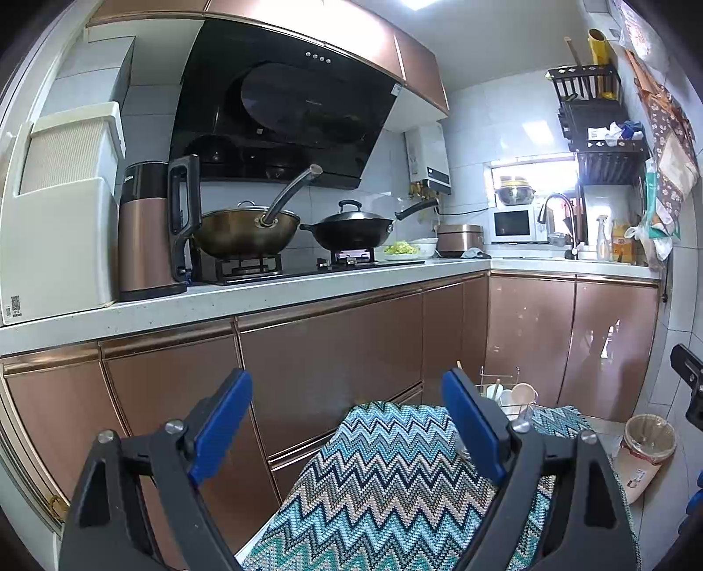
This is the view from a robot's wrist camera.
Which is farther from the spot the photo was taken from, the surface at (137,352) or the caddy near (509,397)? Reply in plain English. Depth comparison of the surface at (137,352) and the caddy near (509,397): the farther is the caddy near (509,397).
Could you check if the surface at (426,483) is closer to the camera than 10 in? Yes or no? no
What's the depth to the surface at (320,105)? Reply in plain English. The estimated depth of the surface at (320,105) from the camera is 31.3 in.
